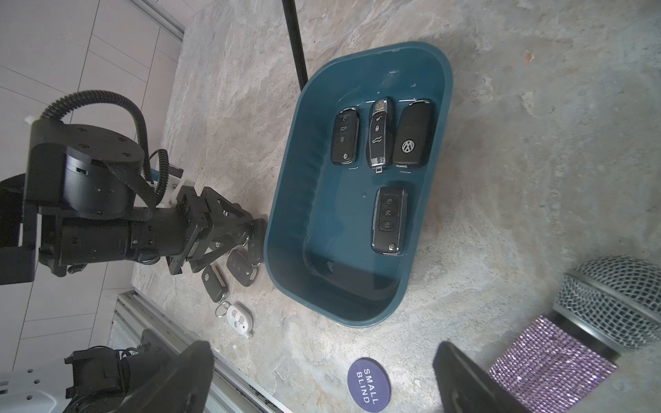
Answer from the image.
Dragging both straight at the camera, does the white remote reach it after the key fob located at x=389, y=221?
Answer: yes
Would shifting the white remote a little to the right in the picture bring it closer to the black plastic car key located at x=345, y=128 there?
Answer: yes
Judging sizes from this photo as if everything were the same distance away, would you overestimate or underestimate the size of the key fob relative to the white remote?
Answer: overestimate
Which side of the white remote needs a block so the black plastic car key located at x=345, y=128 can't slide sideways into it, right or left, from the camera's view?
Answer: right
